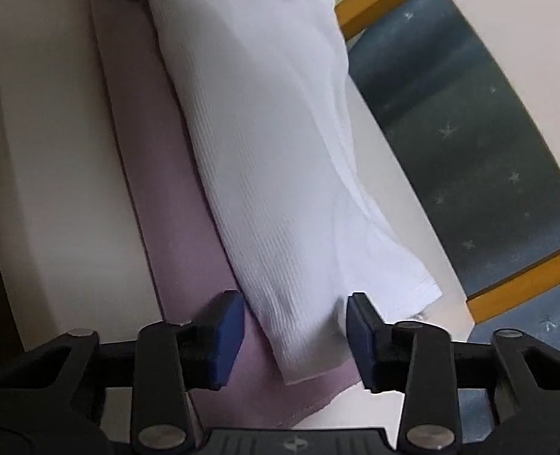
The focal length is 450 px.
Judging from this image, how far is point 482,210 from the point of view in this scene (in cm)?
63.3

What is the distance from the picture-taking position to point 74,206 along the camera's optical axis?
0.147m

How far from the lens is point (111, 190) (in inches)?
6.37

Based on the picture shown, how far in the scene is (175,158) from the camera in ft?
0.576

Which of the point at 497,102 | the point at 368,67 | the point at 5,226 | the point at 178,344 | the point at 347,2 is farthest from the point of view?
the point at 368,67

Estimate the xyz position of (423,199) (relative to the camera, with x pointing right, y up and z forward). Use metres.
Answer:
(0.230, 0.044, 0.698)

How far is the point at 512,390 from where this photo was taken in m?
0.065

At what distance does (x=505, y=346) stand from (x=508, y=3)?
1.391 ft

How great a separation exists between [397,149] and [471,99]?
15.2 cm

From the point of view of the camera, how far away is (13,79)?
0.145m

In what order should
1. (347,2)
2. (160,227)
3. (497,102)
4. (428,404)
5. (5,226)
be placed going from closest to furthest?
(428,404), (5,226), (160,227), (347,2), (497,102)

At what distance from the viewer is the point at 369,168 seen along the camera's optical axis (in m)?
0.377

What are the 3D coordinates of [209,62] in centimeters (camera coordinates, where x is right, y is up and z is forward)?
(-3.0, 6.9, 17.8)

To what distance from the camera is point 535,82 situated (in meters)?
0.368

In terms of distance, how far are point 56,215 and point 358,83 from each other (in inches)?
29.62

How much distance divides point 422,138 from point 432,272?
0.389m

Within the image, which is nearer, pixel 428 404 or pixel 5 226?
pixel 428 404

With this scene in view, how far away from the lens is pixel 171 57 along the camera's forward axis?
0.594ft

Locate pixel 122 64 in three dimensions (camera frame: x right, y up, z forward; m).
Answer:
(-0.070, 0.071, 0.180)

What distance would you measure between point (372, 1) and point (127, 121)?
36.7 centimetres

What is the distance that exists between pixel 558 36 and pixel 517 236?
329mm

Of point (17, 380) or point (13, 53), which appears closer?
point (17, 380)

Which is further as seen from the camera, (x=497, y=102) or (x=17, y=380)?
(x=497, y=102)
